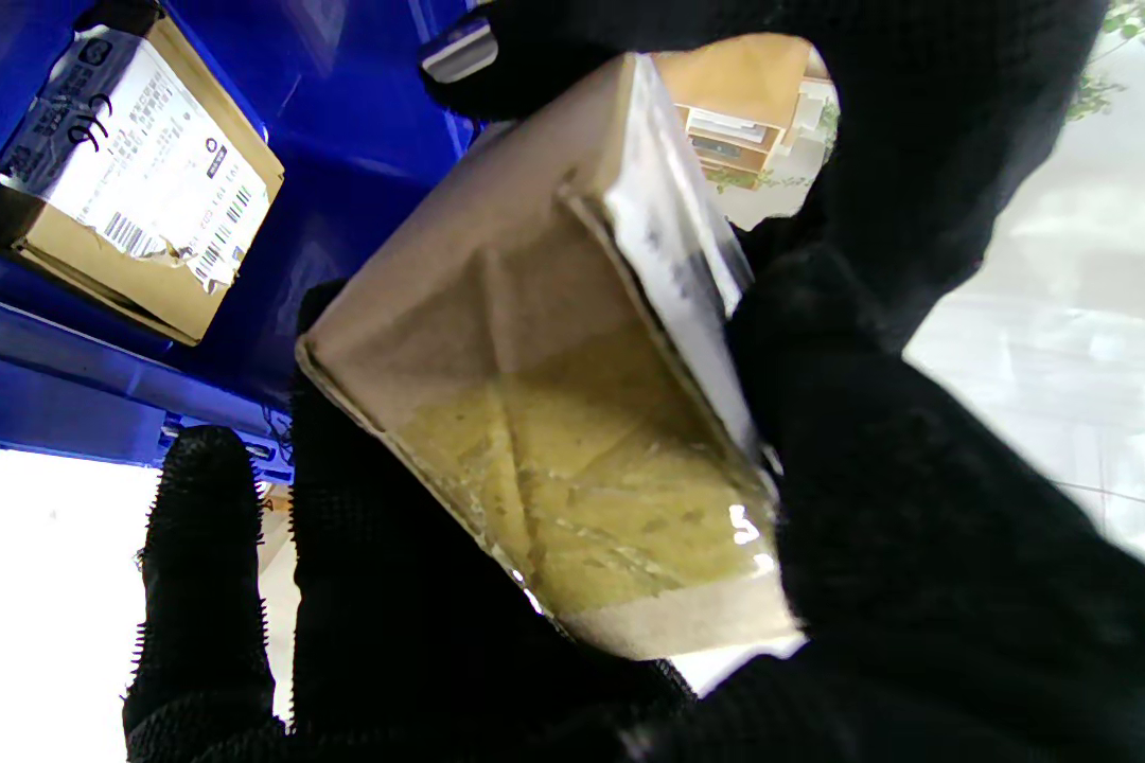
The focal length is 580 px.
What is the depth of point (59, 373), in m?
0.116
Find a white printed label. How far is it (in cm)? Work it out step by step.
Location: (120, 152)
Edges: (106, 238), (190, 93)
Span in pixels = sqrt((190 - 106)^2 + (238 - 93)^2) = 168 px
Physical span ≈ 7.2 cm
Depth = focal length * physical span / span in pixels = 580 * 7.2 / 168 = 24.9 cm
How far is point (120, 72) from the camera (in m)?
0.220
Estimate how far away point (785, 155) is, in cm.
81.5
